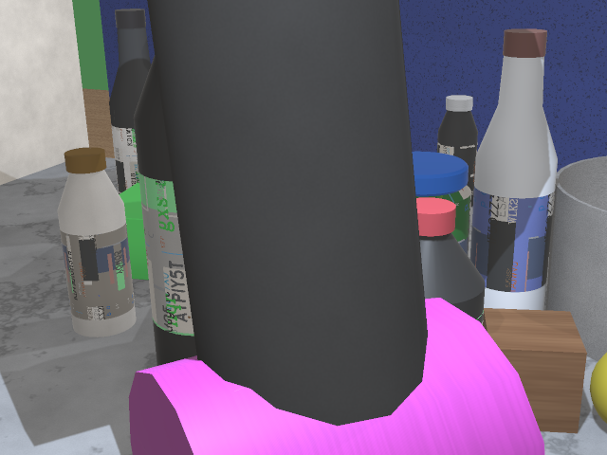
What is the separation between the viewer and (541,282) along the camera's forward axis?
60.0 centimetres

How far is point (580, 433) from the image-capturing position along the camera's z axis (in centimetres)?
48.9

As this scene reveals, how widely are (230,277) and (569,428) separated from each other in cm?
35.2

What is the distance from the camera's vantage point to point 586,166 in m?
0.664

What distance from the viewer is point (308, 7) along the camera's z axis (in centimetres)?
19.7

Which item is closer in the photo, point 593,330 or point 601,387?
point 601,387

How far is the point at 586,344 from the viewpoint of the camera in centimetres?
57.8

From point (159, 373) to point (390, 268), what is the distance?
0.239ft

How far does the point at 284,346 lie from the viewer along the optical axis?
0.211 metres

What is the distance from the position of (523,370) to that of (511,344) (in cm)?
1.7

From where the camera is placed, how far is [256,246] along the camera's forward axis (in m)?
0.207

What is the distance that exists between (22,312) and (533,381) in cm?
42.7

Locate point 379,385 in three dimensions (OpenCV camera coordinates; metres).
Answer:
(0.021, 0.044, 0.218)

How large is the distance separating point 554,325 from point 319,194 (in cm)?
34.7

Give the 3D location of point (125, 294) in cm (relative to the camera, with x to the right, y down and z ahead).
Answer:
(-14.2, 5.3, 62.9)

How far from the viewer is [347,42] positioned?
20.2 cm

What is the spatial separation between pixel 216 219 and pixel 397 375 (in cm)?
6.8

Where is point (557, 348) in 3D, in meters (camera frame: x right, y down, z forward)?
(0.155, 0.074, 0.476)

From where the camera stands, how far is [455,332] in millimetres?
248
